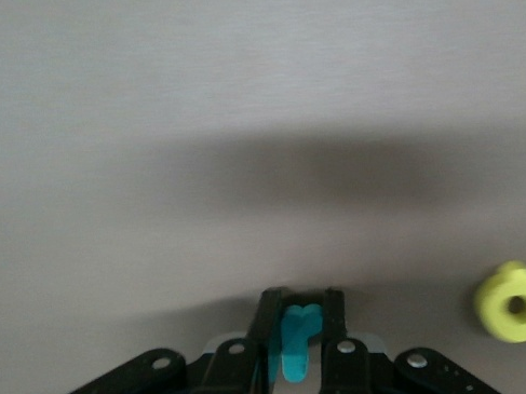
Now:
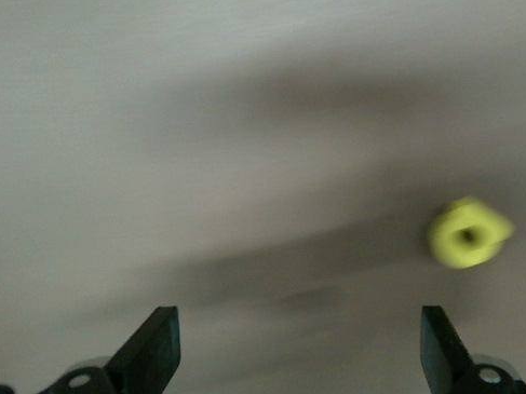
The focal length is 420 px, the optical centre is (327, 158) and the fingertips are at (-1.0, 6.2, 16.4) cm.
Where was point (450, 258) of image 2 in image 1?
[500, 329]
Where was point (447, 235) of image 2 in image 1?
[497, 301]
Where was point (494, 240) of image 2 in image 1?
out of view
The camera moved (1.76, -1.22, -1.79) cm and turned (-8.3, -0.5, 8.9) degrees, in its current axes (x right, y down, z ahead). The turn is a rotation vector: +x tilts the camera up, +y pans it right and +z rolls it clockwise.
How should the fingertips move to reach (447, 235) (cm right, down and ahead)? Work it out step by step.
Same point in image 1: (497, 301)
Lens distortion: small
Corrected for the turn = (497, 301) rotated by (8.3, 0.5, -8.9) degrees = (510, 209)
Shift in x = 510 - 447 = 63 px
Pixels from centre = 510 - 327 = 183 px
Depth = (focal length * move right - pixels from centre * move ahead) / shift = (420 * 1.76 - 183 * (-1.79)) / 63 = (739.2 - (-327.57)) / 63 = 1066.77 / 63 = 16.9 cm
Right of the camera = (x - centre x) * depth / focal length = (447 - 327) * 16.9 / 420 = 4.8 cm
Down from the camera = (y - centre y) * depth / focal length = (235 - 158) * 16.9 / 420 = 3.1 cm
Offset = (right, down, depth) - fingertips = (4.8, 3.1, 16.9) - (-1.0, 6.2, 16.4) = (5.8, -3.1, 0.5) cm
Is that point where the fingertips would close? no
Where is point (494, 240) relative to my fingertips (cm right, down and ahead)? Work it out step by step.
Same point in image 1: out of view, so can't triangulate
Depth ≈ 17.2 cm
Right of the camera = (x - centre x) * depth / focal length = (494 - 327) * 17.2 / 420 = 6.8 cm
Down from the camera = (y - centre y) * depth / focal length = (240 - 158) * 17.2 / 420 = 3.4 cm
Offset = (right, down, depth) - fingertips = (6.8, 3.4, 17.2) - (-1.0, 6.2, 16.4) = (7.8, -2.8, 0.8) cm
Is that point where the fingertips would close? no
